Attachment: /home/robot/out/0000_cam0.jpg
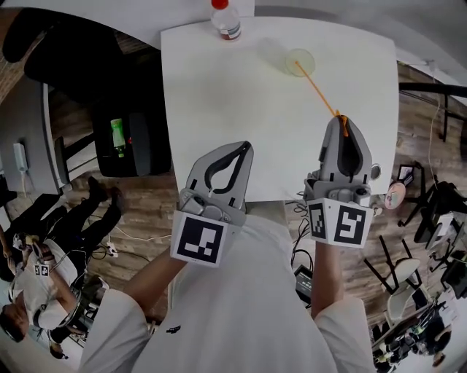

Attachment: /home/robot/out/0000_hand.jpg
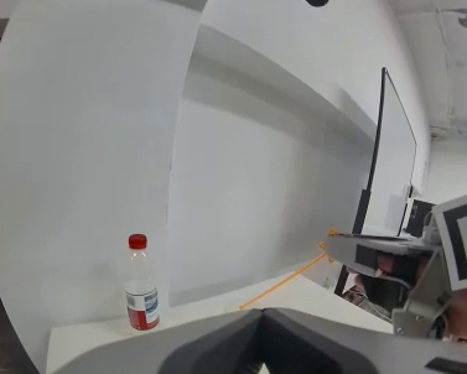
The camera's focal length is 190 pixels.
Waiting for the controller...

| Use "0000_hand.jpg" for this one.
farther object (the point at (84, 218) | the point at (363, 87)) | point at (363, 87) |
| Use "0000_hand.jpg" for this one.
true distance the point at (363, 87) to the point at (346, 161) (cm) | 46.1 |
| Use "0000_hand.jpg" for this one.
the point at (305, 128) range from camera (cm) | 84.8 |
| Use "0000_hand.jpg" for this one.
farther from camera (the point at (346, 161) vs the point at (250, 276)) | point at (346, 161) |
